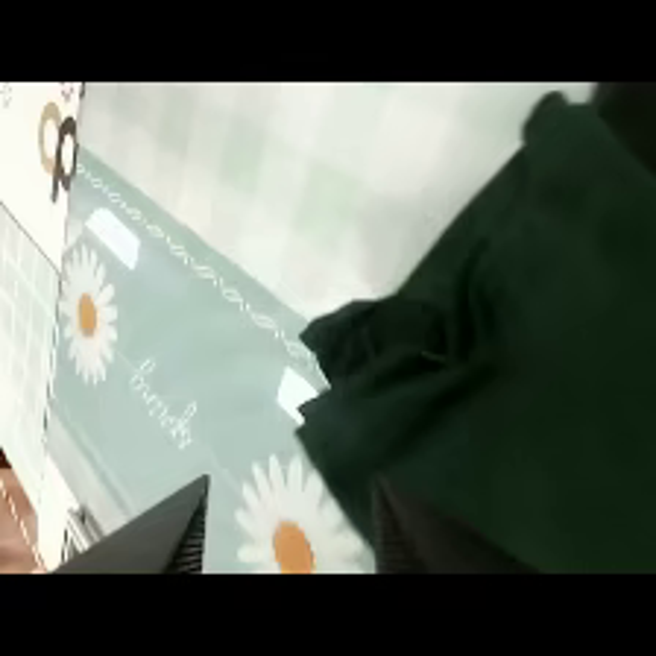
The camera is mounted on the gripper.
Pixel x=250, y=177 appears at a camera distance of 0.403 m.
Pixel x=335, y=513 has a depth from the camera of 0.381 m.
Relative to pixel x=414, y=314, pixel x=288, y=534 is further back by 0.118 m.
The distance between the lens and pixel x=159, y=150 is 0.492 m.
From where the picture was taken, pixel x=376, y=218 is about 0.324 m away.
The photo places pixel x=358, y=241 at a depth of 0.336 m.
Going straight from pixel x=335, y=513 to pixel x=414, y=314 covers 0.136 m.
